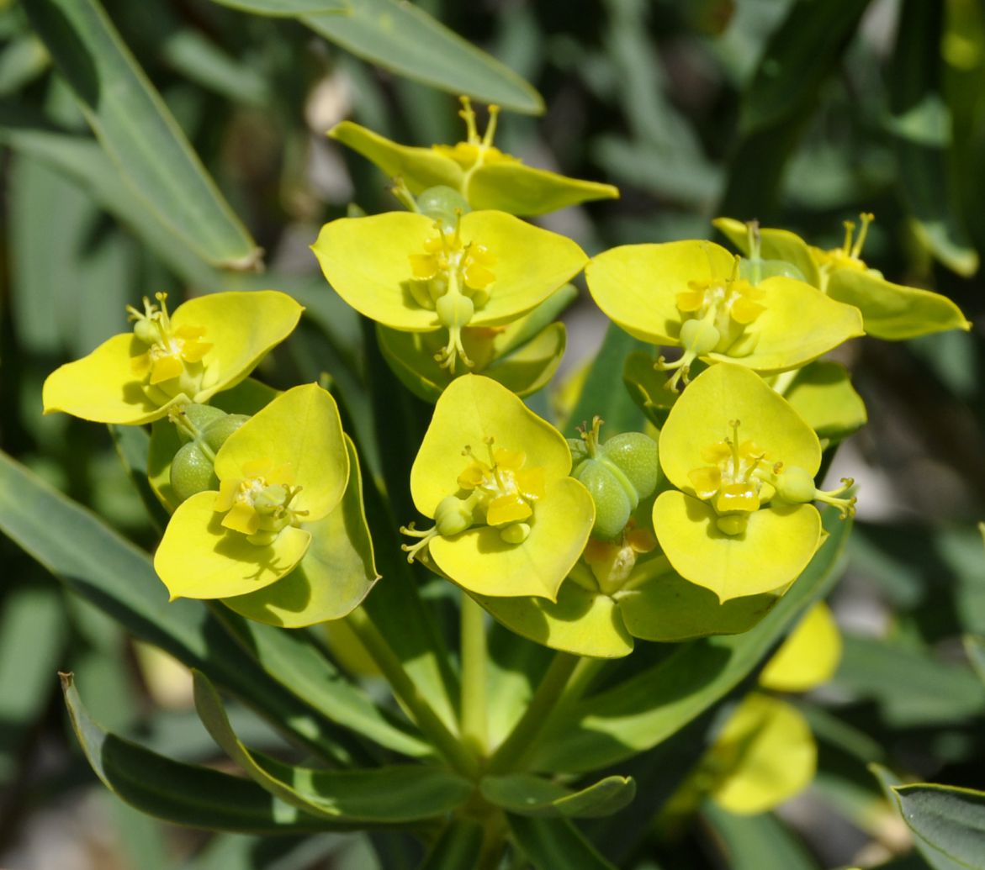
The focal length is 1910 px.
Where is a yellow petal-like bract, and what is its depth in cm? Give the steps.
Pixel: (172, 357)
Edge pixels: (45, 408), (300, 306)
Apparent span = √((300 - 45)² + (408 - 306)²) = 275 px
True span ≈ 1.7 cm
Distance = focal length × true span / apparent span = 1910 × 1.7 / 275 = 11.8 cm
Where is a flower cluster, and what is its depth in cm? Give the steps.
Pixel: (485, 444)
Edge pixels: (51, 409), (961, 327)
Apparent span = √((961 - 51)² + (409 - 327)²) = 914 px
True span ≈ 5.5 cm
Distance = focal length × true span / apparent span = 1910 × 5.5 / 914 = 11.5 cm
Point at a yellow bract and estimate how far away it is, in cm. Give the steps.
Pixel: (472, 169)
Edge pixels: (328, 134), (616, 197)
Apparent span = √((616 - 328)² + (197 - 134)²) = 295 px
True span ≈ 2.0 cm
Distance = focal length × true span / apparent span = 1910 × 2.0 / 295 = 12.9 cm
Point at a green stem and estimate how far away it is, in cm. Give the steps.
Pixel: (413, 696)
Edge pixels: (350, 614), (472, 777)
Apparent span = √((472 - 350)² + (777 - 614)²) = 204 px
True span ≈ 1.3 cm
Distance = focal length × true span / apparent span = 1910 × 1.3 / 204 = 12.2 cm
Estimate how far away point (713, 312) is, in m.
0.117
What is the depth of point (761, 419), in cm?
11.4
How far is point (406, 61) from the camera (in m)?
0.145
